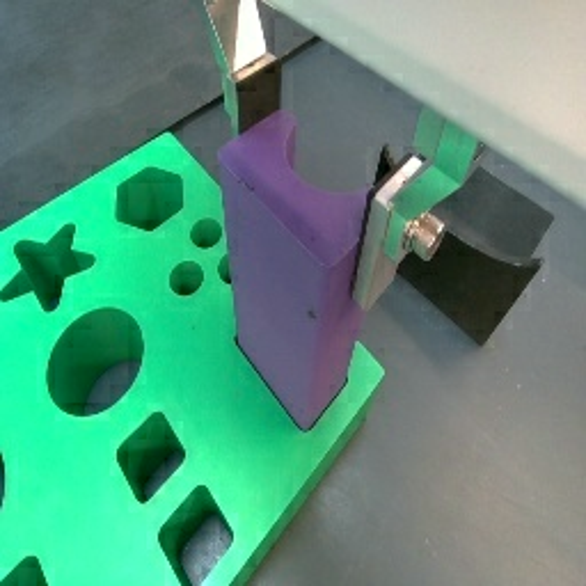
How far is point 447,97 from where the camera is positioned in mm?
65

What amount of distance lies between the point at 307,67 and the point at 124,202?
27.8 cm

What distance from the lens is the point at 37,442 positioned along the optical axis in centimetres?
18.2

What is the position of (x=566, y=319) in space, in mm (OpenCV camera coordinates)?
(232, 15, 293)

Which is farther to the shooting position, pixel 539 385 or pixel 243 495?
pixel 539 385

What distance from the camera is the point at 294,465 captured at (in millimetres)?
184

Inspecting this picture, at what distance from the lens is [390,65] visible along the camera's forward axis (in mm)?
71

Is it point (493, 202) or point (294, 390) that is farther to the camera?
point (493, 202)

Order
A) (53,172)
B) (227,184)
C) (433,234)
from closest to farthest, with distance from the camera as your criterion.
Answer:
(433,234) < (227,184) < (53,172)

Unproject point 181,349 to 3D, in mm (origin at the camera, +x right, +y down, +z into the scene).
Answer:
(-61, 24, 210)

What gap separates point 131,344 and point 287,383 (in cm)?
12.4

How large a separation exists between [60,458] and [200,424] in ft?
0.229

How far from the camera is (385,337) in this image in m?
0.278

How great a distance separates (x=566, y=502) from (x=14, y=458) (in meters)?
0.323

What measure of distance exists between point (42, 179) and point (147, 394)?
8.39 inches

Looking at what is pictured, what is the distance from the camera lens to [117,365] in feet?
0.830

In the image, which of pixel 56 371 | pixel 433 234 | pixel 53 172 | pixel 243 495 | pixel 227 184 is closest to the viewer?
pixel 433 234

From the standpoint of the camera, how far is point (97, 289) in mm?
226

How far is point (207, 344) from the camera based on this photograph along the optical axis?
0.696 ft

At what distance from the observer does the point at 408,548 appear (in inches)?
8.39

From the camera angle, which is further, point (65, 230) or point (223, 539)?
point (65, 230)

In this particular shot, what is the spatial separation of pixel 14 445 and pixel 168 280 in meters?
0.103

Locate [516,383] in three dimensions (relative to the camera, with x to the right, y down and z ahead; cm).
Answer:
(17.2, 4.9, 26.5)
